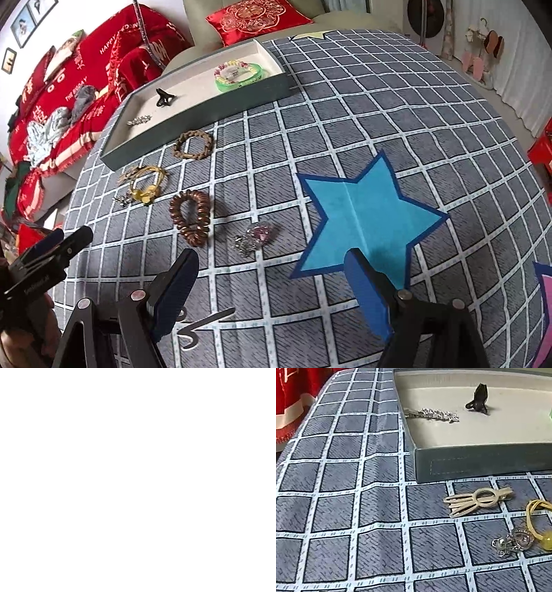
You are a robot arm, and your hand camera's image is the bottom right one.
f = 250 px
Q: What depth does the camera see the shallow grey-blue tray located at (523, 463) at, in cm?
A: About 21.5 cm
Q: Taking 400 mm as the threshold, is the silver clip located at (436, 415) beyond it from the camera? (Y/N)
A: N
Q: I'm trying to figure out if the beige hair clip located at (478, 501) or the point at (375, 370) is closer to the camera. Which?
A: The beige hair clip located at (478, 501)
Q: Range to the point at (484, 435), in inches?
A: About 10.4 in
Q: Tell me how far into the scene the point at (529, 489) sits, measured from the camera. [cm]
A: About 20.8 cm
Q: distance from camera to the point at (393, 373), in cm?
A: About 33.5 cm
